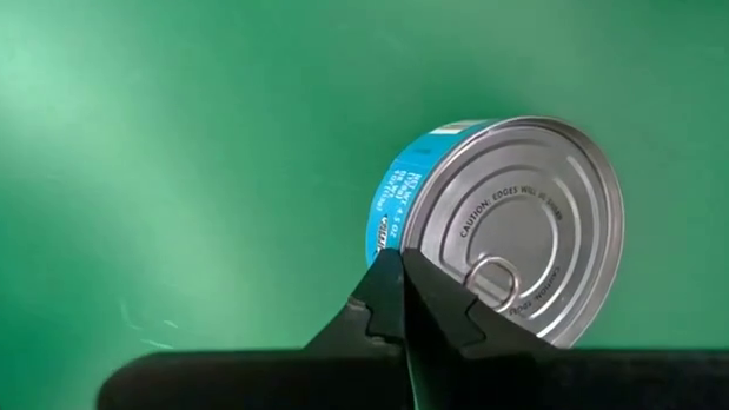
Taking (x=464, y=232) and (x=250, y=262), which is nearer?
(x=464, y=232)

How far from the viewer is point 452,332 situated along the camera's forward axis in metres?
0.063

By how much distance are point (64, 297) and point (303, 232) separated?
0.186 m

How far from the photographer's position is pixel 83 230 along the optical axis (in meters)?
0.234

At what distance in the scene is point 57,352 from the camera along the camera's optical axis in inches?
10.79

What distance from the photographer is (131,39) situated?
0.189 m

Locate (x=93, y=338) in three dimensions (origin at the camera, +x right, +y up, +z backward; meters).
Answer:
(-0.185, -0.091, -0.261)

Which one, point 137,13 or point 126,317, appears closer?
point 137,13

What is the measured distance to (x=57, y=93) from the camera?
0.209 m

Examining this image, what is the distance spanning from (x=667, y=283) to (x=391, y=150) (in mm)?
129

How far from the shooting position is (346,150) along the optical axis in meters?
0.178

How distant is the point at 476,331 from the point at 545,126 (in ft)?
0.249

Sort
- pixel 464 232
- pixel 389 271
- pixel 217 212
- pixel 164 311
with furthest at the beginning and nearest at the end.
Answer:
pixel 164 311 → pixel 217 212 → pixel 464 232 → pixel 389 271

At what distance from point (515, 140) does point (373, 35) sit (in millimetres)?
81

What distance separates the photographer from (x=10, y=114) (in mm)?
222

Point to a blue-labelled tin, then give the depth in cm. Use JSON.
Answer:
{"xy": [508, 226], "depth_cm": 11.9}

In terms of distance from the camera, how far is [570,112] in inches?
5.92

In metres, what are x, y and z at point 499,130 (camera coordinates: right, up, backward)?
(0.039, 0.022, -0.110)
